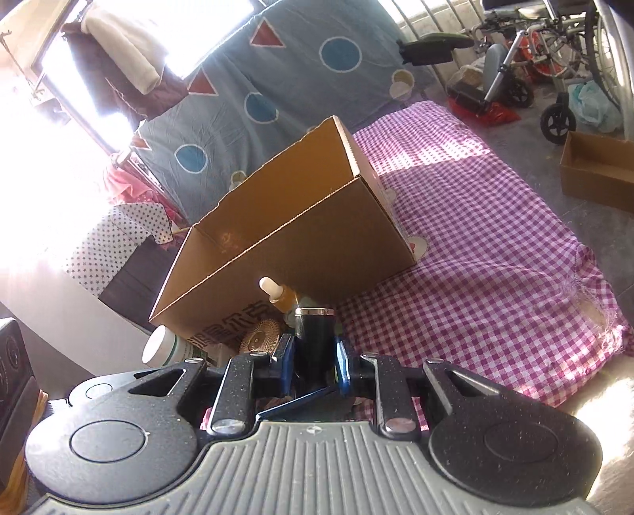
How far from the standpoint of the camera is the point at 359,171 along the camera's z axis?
0.211 metres

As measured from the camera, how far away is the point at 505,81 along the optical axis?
627mm

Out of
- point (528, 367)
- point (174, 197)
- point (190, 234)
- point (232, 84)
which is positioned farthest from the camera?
point (174, 197)

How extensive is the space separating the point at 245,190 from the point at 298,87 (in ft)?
3.889

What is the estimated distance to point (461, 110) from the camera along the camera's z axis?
102.7 cm

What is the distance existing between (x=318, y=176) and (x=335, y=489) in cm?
40.5

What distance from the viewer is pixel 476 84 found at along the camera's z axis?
1018mm

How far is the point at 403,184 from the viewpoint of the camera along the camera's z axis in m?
0.356

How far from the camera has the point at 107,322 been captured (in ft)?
2.933

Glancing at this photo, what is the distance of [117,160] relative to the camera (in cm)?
156.8

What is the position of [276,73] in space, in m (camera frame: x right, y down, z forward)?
(-0.189, -0.989, 1.242)

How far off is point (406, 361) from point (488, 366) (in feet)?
0.212

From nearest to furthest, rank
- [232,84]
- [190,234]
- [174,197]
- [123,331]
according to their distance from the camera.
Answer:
[190,234] < [123,331] < [232,84] < [174,197]

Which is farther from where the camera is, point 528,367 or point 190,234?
point 190,234

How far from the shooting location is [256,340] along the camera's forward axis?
271 millimetres

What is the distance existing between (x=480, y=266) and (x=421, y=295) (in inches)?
2.23

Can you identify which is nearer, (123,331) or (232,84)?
(123,331)

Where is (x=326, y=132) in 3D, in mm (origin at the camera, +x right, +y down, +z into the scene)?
(16, -184, 364)

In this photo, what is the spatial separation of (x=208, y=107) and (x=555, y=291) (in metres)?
1.677

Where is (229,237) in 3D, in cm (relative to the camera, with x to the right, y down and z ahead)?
(-14.1, -5.6, 47.9)

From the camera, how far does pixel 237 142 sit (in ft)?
4.935

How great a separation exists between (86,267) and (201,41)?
1.357 metres

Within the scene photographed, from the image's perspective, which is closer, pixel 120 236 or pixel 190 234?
pixel 190 234
